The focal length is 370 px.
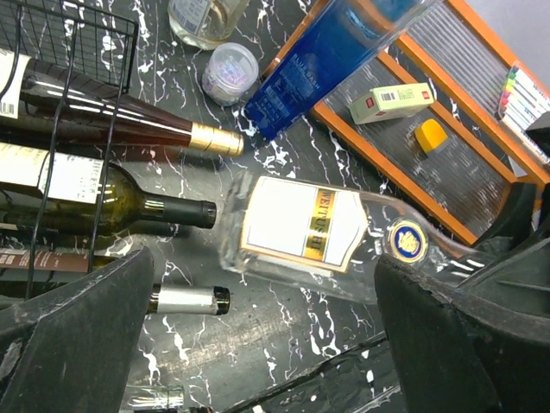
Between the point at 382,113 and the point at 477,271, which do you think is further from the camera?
the point at 382,113

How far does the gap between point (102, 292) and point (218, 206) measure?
0.357 meters

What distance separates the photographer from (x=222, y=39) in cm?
48.7

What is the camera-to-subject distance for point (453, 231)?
0.595 m

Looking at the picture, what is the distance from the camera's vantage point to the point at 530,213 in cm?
31.4

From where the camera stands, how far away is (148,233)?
416 mm

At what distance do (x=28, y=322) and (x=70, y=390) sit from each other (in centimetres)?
2.5

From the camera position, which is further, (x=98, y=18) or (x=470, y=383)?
(x=98, y=18)

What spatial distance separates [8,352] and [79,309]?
2.5 centimetres

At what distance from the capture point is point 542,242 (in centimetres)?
26.2

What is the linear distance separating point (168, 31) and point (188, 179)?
0.198 m

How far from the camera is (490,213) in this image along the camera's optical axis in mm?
674

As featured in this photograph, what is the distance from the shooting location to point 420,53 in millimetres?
431

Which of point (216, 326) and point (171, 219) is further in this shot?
point (216, 326)

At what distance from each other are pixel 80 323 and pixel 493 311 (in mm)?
100

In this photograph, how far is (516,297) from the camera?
0.891 feet

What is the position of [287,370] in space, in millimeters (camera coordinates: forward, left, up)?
(453, -15, -200)

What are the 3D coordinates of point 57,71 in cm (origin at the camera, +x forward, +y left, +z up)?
(33.8, 20.1, 12.5)

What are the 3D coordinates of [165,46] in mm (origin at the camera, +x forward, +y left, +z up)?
(472, 140, 204)

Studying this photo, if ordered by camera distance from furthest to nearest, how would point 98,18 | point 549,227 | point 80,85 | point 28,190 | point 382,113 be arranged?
point 382,113, point 98,18, point 80,85, point 28,190, point 549,227

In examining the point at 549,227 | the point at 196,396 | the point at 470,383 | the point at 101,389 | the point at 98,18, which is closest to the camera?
the point at 470,383

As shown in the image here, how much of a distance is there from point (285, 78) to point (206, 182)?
0.507 ft

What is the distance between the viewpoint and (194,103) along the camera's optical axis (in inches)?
18.63
